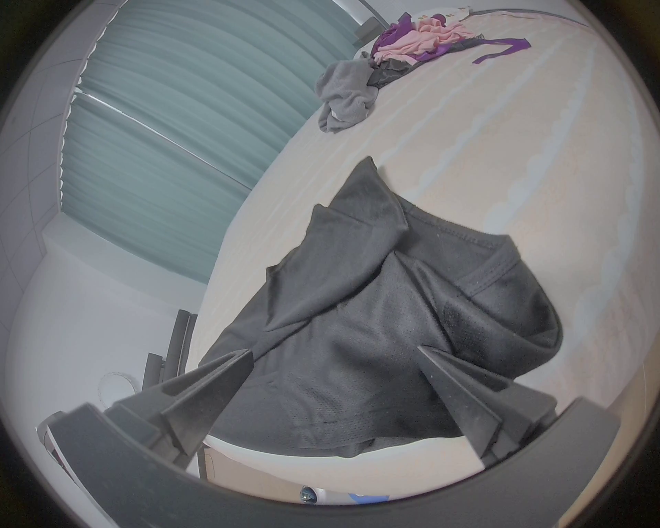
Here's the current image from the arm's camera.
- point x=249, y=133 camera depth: 118.3 cm
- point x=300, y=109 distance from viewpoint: 113.7 cm
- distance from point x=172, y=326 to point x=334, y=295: 262.3 cm
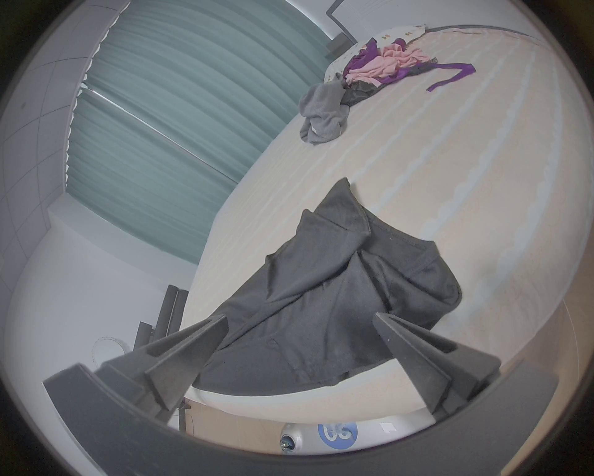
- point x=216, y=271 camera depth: 60.4 cm
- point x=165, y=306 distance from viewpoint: 165.9 cm
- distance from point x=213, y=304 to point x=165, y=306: 200.4 cm
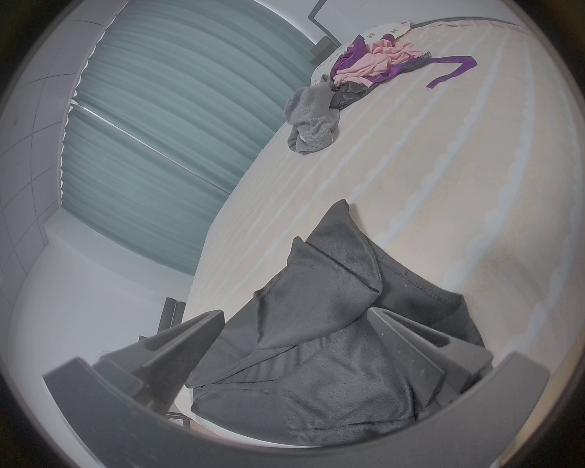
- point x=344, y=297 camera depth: 13.6 cm
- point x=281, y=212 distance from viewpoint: 35.1 cm
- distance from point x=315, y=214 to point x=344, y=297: 14.7 cm
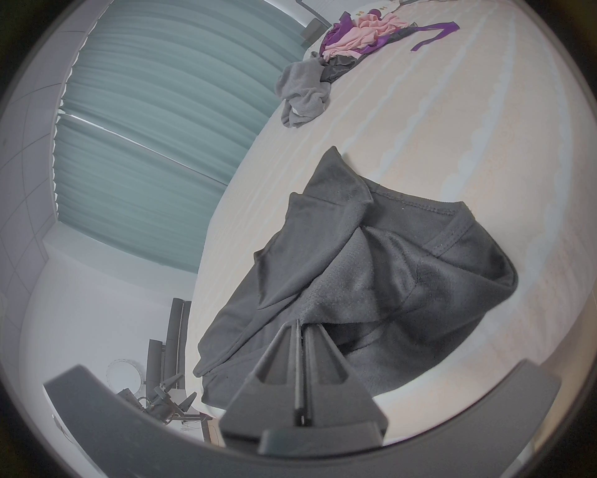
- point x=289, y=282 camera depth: 17.1 cm
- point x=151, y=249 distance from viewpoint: 181.7 cm
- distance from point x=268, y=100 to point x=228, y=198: 102.9 cm
